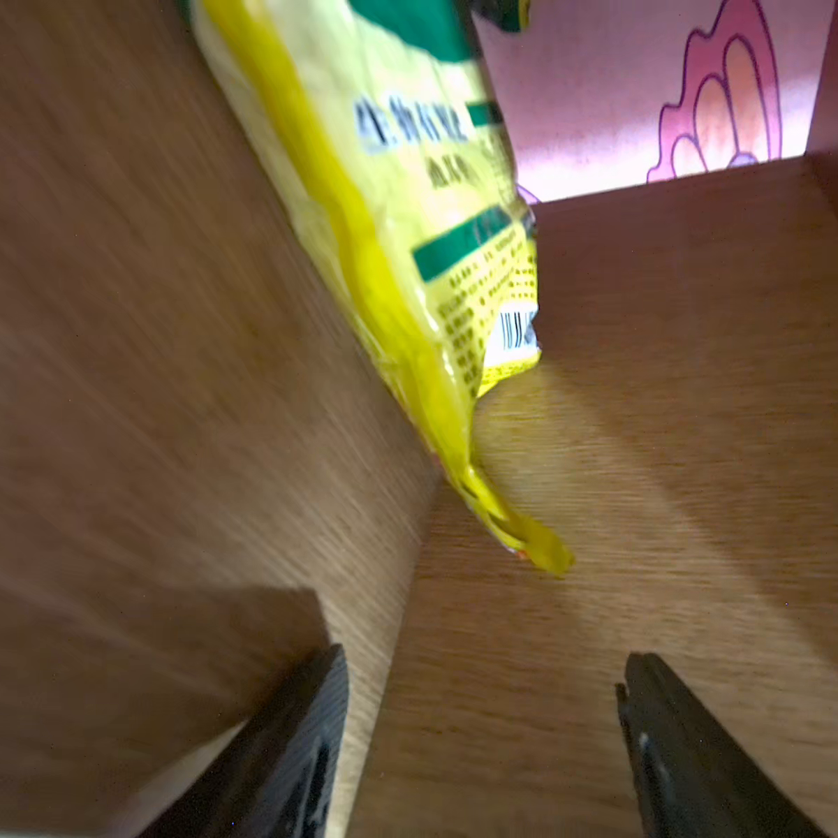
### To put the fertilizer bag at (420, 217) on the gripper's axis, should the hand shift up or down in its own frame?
up

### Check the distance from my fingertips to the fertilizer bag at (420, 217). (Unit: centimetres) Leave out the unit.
8.4

